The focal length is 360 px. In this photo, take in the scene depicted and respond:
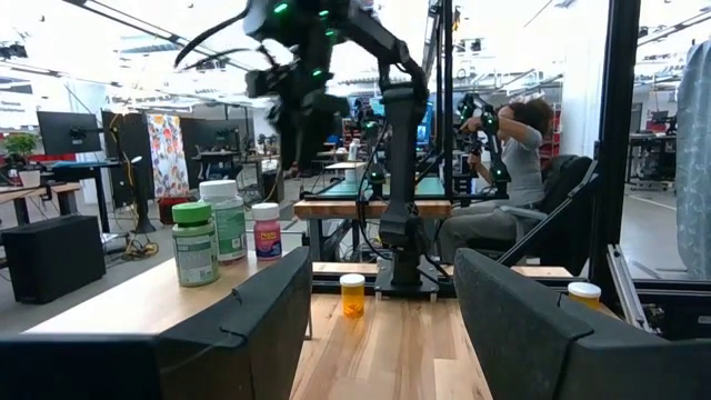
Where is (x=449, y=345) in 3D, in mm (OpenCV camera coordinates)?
(145, 224, 566)

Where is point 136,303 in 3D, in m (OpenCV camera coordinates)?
(-0.249, 0.113, 0.400)

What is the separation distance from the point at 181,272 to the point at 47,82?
557.2 centimetres

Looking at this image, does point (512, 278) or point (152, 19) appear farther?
point (152, 19)

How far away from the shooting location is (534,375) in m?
0.067

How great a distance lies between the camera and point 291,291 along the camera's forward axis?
79mm

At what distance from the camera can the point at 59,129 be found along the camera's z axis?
3423 millimetres

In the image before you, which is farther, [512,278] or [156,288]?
[156,288]

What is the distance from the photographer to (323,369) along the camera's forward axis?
1.695 ft

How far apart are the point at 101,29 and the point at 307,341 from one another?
5.882 m

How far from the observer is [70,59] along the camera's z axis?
453.7 cm

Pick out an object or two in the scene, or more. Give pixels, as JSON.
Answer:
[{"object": "person", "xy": [517, 146]}]

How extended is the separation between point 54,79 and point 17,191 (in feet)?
8.126

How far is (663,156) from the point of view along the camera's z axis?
4872 mm

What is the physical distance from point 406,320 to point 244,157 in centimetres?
508.9

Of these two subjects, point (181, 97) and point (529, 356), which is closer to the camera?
point (529, 356)

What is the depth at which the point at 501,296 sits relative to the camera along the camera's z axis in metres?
0.078

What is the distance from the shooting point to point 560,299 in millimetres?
72
